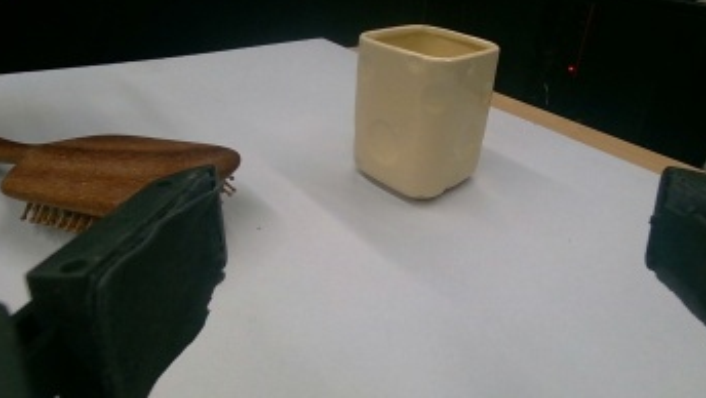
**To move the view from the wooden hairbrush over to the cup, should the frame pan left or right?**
right

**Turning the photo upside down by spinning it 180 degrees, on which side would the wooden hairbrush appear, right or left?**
right

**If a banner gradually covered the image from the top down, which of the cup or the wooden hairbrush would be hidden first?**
the cup

